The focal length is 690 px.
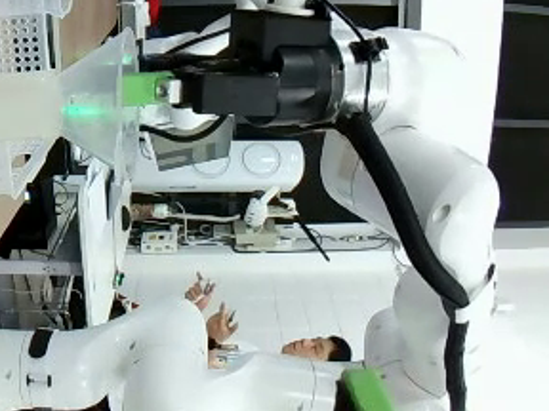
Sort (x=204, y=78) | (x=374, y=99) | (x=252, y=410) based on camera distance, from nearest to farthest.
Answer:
1. (x=204, y=78)
2. (x=374, y=99)
3. (x=252, y=410)

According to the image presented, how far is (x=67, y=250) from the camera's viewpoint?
256.7cm

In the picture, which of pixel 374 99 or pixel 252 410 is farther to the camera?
pixel 252 410

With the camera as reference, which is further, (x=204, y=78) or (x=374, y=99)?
(x=374, y=99)

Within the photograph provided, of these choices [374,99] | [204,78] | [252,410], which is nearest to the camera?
[204,78]

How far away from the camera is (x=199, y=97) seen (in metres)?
0.45

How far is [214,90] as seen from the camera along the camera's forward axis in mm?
448

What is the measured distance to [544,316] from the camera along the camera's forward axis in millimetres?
4582

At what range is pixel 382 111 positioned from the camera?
0.56 m

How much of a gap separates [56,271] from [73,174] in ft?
1.25

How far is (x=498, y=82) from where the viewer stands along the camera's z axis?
482.9cm

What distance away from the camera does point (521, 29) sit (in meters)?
4.67

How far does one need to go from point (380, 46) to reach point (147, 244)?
4.64 m

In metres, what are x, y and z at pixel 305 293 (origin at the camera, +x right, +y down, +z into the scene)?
(0.222, 0.599, 4.669)

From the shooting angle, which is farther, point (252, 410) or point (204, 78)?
point (252, 410)

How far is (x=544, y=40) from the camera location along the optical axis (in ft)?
15.48

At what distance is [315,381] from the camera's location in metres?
0.90

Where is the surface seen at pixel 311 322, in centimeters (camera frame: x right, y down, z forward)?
(25.0, 74.8, 439.8)

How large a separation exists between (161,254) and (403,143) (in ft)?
14.91

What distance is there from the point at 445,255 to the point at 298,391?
15.86 inches

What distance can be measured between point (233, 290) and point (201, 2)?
1.94 meters

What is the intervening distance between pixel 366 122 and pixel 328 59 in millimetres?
61

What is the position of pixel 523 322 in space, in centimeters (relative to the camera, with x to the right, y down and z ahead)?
(172.8, 78.9, 450.7)
